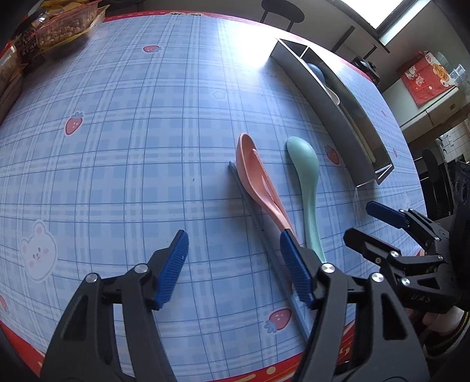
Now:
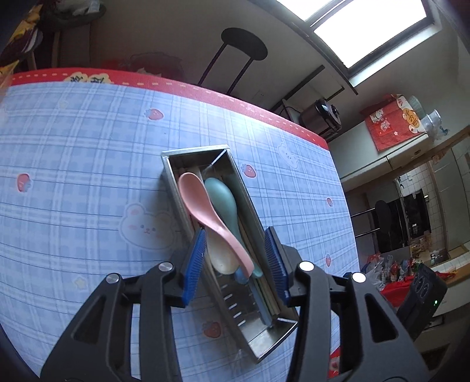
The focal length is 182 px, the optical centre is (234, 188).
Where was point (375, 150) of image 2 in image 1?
[415, 104]
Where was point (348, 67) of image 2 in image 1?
[375, 27]
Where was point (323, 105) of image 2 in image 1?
[361, 61]
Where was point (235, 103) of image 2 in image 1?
[301, 38]
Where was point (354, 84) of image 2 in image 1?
[384, 43]
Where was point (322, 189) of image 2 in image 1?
[377, 103]
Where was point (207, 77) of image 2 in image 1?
hidden
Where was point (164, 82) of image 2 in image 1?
[251, 21]
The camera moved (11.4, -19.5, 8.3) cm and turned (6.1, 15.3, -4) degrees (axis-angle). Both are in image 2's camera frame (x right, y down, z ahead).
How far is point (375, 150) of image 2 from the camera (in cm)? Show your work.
In image 1: (415, 104)
Lens distortion: too large to triangulate
Estimated depth ≈ 128.2 cm
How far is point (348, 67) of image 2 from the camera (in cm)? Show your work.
In image 1: (375, 27)
Lens distortion: too large to triangulate
Estimated depth ≈ 110.2 cm
